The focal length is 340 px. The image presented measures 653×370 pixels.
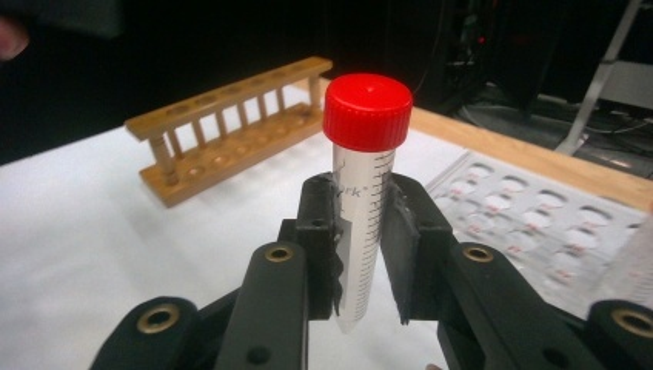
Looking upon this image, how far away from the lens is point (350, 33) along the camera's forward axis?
1.492m

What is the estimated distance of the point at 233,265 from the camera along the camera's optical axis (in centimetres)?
27.4

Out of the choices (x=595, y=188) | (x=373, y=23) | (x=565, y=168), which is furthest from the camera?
(x=373, y=23)

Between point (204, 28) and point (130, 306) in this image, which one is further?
point (204, 28)

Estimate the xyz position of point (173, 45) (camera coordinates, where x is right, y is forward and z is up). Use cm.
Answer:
(-47.4, 103.4, 43.2)

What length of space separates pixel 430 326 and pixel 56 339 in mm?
257

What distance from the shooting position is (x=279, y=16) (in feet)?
4.757

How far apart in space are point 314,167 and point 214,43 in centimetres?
101.4

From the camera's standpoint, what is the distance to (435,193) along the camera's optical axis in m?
0.225

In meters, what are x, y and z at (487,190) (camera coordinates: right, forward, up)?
(0.109, 0.226, -0.004)

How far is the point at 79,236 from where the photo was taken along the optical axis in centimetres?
31.0

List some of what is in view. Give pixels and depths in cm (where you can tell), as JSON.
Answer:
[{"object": "clear graduated tube", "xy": [365, 247]}, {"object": "wooden rack", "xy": [231, 128]}, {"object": "red cap", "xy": [367, 111], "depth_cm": 6.3}]

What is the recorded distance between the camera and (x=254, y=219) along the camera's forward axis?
31.6 cm

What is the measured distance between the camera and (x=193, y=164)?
37.1 cm

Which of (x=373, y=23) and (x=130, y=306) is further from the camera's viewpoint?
(x=373, y=23)

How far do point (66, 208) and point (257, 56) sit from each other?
47.28 inches

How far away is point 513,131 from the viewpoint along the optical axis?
1647mm

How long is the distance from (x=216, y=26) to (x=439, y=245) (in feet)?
4.318
